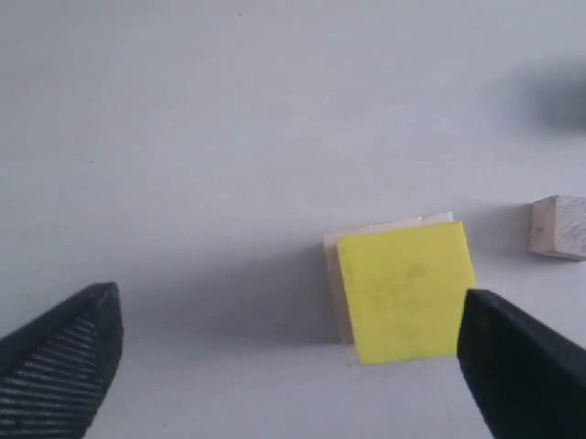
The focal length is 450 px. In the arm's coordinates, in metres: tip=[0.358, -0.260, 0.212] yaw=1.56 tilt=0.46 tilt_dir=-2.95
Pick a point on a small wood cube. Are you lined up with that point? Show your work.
Small wood cube: pixel (558, 217)
Spot straight below the gripper: (322, 267)
Offset right in the picture: about 0.159 m
Offset up in the picture: about 0.038 m
Picture right, in the arm's axes = (cos(yaw), sin(yaw)) = (cos(1.56), sin(1.56)) = (0.011, 1.000)
Picture up, in the arm's axes = (-sin(yaw), cos(yaw)) = (-1.000, 0.011)
Move = offset right * picture right + offset up * picture up = 0.159 * (0.011, 1.000) + 0.038 * (-1.000, 0.011) = (-0.036, 0.159) m
Goal = tip + move = (0.358, -0.260) + (-0.036, 0.159) = (0.322, -0.101) m
Length of the move = sqrt((-0.036)^2 + 0.159^2) = 0.163 m
Lined up (within 0.02 m)? 0.163 >= 0.02, so no
